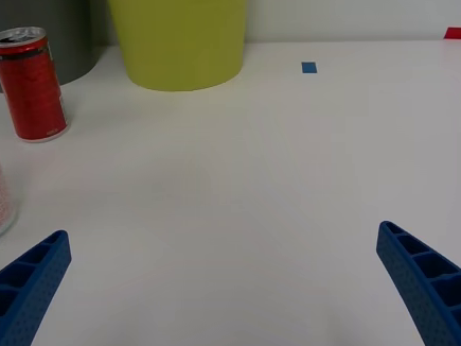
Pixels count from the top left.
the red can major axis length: 113 mm
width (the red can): 49 mm
